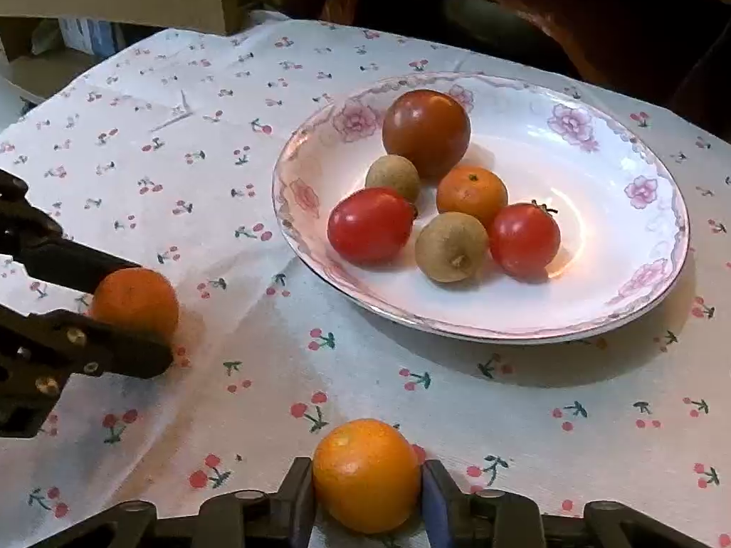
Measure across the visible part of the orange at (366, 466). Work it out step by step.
Physical size ≈ 3.1 cm
Endpoints: (361, 534), (371, 418)
Size in pixels = √((371 − 361)² + (534 − 418)²) = 116 px
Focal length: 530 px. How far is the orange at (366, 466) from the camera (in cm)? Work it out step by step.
Distance = focal length × physical size ÷ size in pixels = 530 × 3.1 ÷ 116 = 14.2 cm
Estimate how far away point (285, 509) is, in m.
0.103
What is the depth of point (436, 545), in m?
0.108
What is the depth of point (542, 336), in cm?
16.2
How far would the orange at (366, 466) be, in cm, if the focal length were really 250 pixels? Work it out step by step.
Distance = focal length × physical size ÷ size in pixels = 250 × 3.1 ÷ 116 = 6.7 cm
